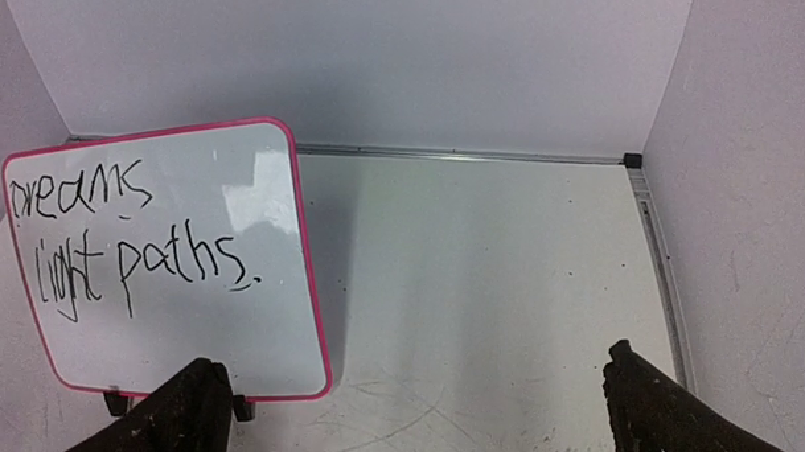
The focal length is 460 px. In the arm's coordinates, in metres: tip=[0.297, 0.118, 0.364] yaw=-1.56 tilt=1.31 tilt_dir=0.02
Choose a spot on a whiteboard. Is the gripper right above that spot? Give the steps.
Whiteboard: pixel (163, 243)
Spot straight below the gripper: below the picture
Error right in the picture ≈ -0.244 m
Error up in the picture ≈ 0.195 m
Picture right, in the arm's axes = (cos(yaw), sin(yaw)) = (cos(-1.56), sin(-1.56)) = (0.011, -1.000)
Picture up, in the arm's axes = (-sin(yaw), cos(yaw)) = (1.000, 0.011)
Move = error right × picture right + error up × picture up = -0.244 × (0.011, -1.000) + 0.195 × (1.000, 0.011) = (0.192, 0.246) m
New position = tip + move = (0.297, 0.118) + (0.192, 0.246) = (0.489, 0.364) m
Length of the move = √(0.192² + 0.246²) = 0.312 m
Lined up (within 0.02 m)? 0.312 ≥ 0.02, so no
